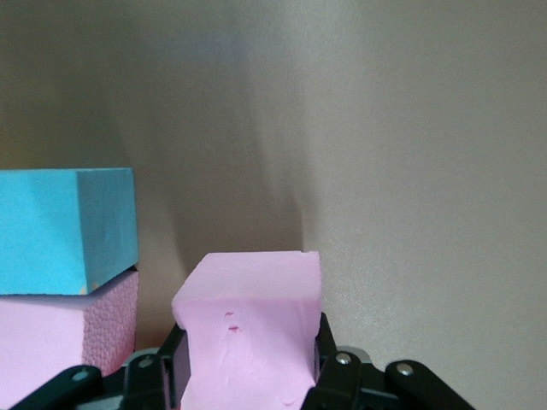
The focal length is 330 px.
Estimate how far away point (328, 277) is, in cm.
21.6
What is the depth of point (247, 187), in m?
0.21
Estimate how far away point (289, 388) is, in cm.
13.6
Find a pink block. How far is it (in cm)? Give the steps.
Position in the image: (248, 307)
Edges: (186, 330), (318, 330)
Span in pixels = 318 - 186 = 132 px
Real span: about 5.5 cm
Distance = focal length * real span / span in pixels = 330 * 5.5 / 132 = 13.8 cm
